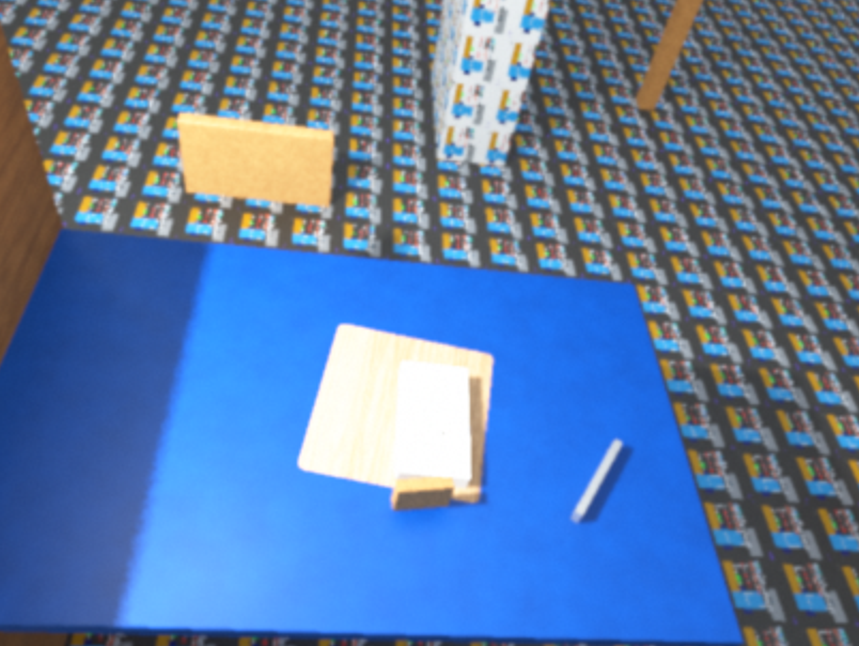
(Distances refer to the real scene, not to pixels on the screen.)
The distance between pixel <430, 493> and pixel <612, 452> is 33.0 centimeters.
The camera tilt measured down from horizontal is 46 deg.
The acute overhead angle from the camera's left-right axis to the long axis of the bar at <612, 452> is 58 deg.
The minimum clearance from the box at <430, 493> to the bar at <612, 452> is 19.4 centimeters.
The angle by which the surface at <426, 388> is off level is 0 deg.
